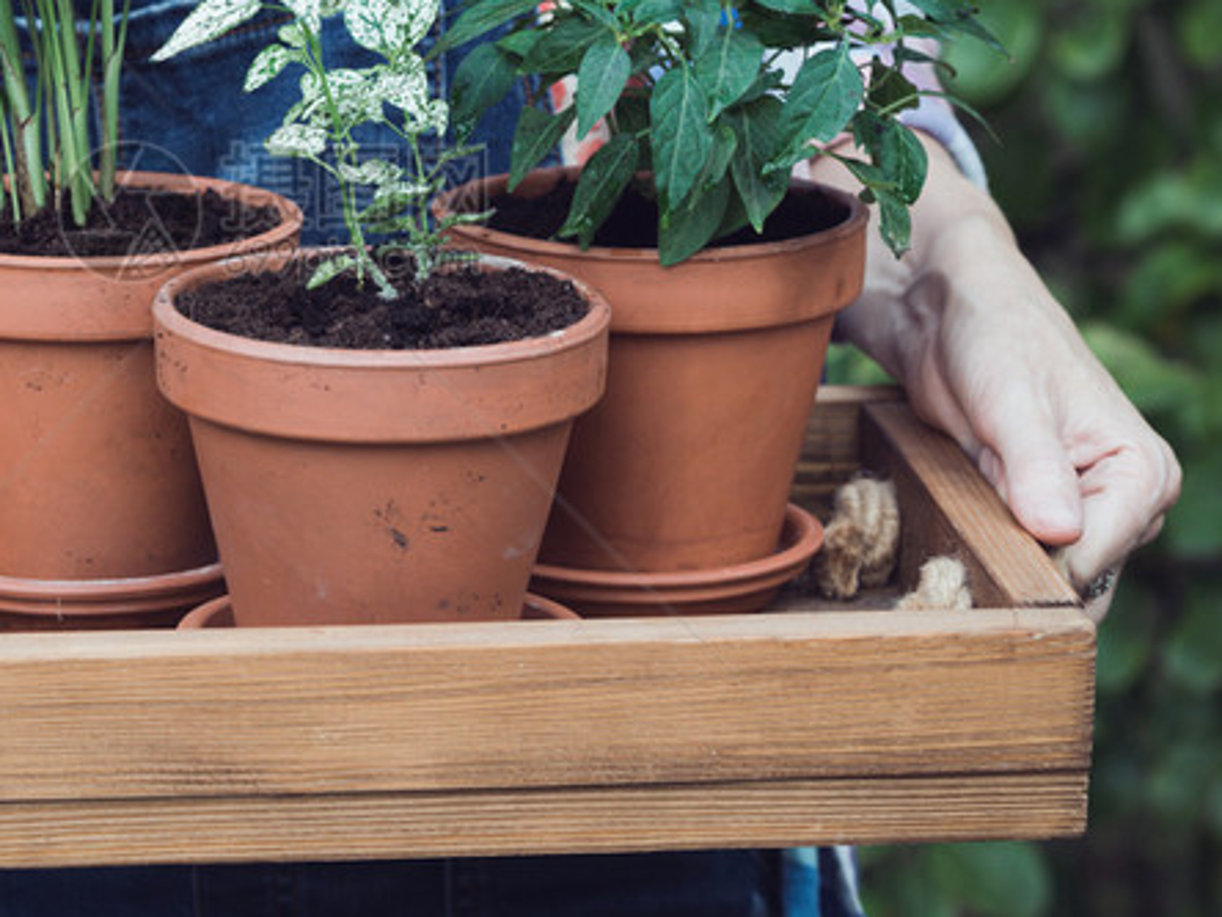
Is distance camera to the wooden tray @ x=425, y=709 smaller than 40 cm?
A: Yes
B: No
B
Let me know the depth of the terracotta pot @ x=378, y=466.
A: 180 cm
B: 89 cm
B
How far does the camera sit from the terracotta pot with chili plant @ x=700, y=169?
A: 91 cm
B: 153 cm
A
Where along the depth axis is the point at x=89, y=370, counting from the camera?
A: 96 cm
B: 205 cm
A
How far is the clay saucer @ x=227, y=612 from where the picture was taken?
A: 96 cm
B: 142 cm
A
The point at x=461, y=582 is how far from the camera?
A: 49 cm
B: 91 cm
B
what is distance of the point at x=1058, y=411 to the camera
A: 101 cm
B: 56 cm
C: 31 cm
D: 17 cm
A
